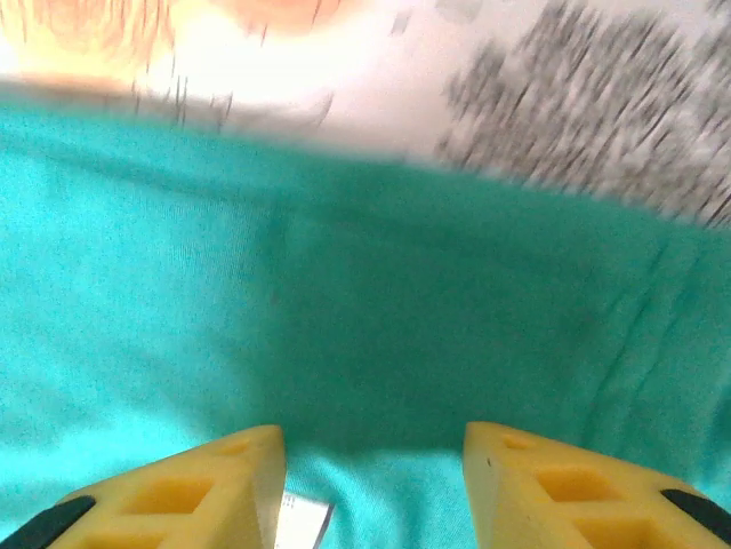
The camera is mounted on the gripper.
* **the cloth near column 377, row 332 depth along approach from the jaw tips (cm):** 1
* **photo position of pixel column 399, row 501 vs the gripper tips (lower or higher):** lower
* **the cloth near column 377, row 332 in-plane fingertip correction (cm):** right by 0, up by 2
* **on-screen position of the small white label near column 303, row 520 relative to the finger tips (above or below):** below
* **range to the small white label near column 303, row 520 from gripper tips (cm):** 3
